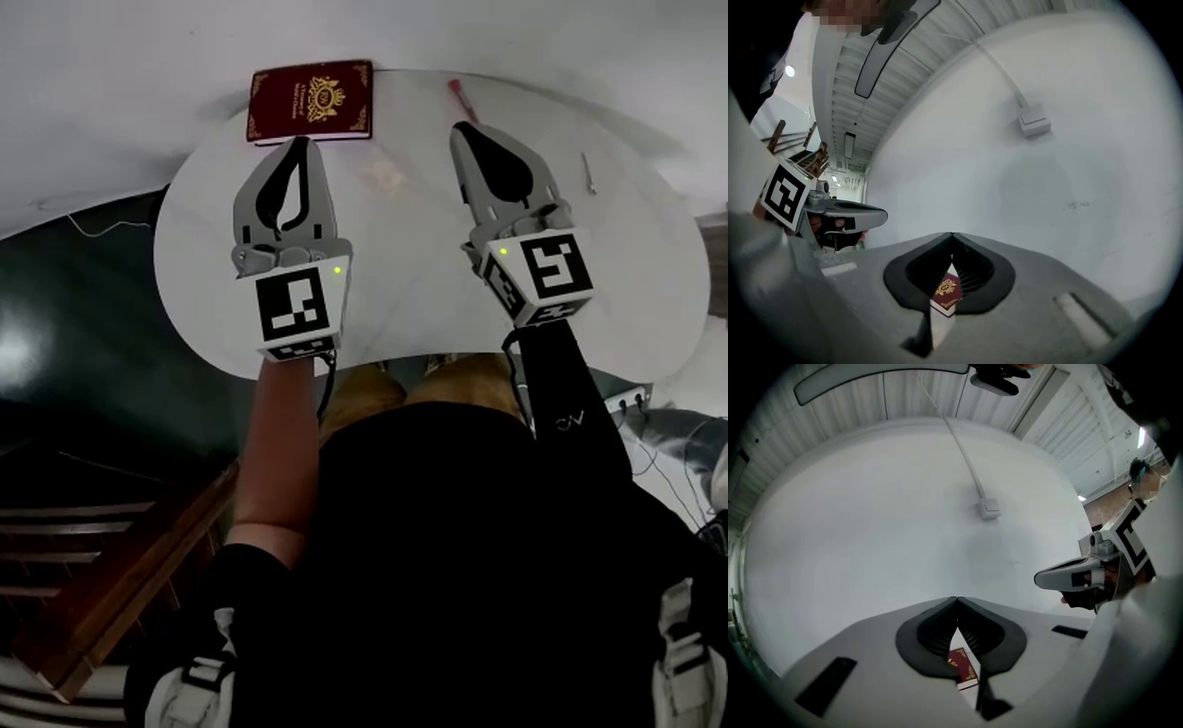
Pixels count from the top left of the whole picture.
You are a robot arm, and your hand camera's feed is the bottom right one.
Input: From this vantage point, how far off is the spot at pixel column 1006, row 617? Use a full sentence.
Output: The spot at pixel column 1006, row 617 sits 0.06 meters from the camera.
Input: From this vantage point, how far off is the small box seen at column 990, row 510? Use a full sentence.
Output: The small box seen at column 990, row 510 sits 0.43 meters from the camera.
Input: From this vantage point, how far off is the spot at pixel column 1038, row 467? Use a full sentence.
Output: The spot at pixel column 1038, row 467 sits 0.76 meters from the camera.
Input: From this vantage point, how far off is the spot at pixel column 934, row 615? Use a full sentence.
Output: The spot at pixel column 934, row 615 sits 0.07 meters from the camera.
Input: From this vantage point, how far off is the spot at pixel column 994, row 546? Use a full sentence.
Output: The spot at pixel column 994, row 546 sits 0.44 meters from the camera.
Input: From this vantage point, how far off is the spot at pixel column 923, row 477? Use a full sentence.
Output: The spot at pixel column 923, row 477 sits 0.43 meters from the camera.
